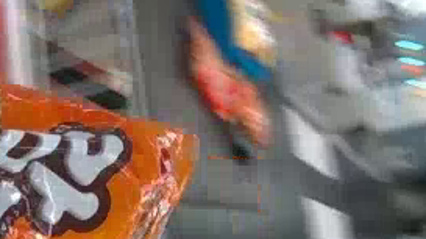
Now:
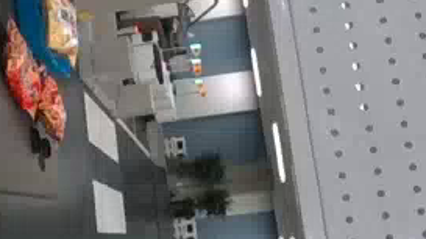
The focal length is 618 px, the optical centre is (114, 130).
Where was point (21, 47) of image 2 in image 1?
[206, 49]
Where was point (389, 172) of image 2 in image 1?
out of view
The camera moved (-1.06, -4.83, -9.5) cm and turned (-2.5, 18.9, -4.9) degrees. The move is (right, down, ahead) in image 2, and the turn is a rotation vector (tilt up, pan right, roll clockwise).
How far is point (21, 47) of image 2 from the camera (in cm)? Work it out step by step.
Match in image 1: (206, 49)
Lens distortion: small
Corrected for the turn = (206, 49) rotated by (2.5, -18.9, 4.9) degrees = (8, 20)
Shift in y = 20 - 47 = -27 px
Pixels from centre = 20 - 130 = -110 px
Depth = (focal length * move down - pixels from centre * move ahead) / shift = (618 * (-4.83) - (-110) * (-9.5)) / (-27) = (-2984.94 - 1045) / (-27) = -4029.94 / (-27) = 149.3 cm
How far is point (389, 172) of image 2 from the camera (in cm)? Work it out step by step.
Match in image 1: out of view, so can't triangulate
Estimated depth: about 42.8 cm
